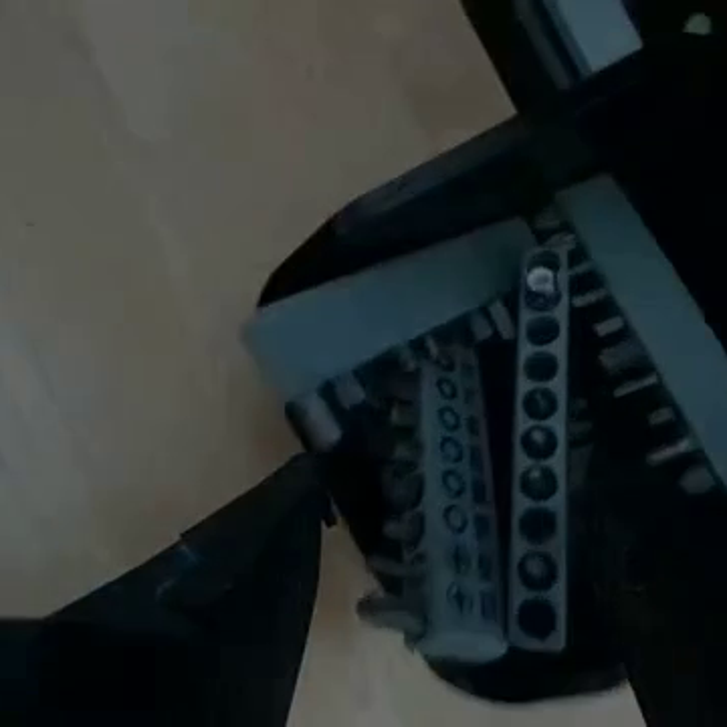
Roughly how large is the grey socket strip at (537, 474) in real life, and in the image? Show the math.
Physical size ≈ 7.7 cm
Endpoints: (535, 649), (540, 247)
Apparent size = √((540 − 535)² + (649 − 247)²) = 402 px
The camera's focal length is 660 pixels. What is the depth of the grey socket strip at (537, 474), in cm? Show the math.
Depth = focal length × physical size ÷ apparent size = 660 × 7.7 ÷ 402 = 12.6 cm
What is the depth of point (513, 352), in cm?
13.7
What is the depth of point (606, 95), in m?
0.125
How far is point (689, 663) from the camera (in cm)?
7.4
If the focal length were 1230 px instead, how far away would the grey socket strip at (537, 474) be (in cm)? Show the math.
Depth = focal length × physical size ÷ apparent size = 1230 × 7.7 ÷ 402 = 23.6 cm
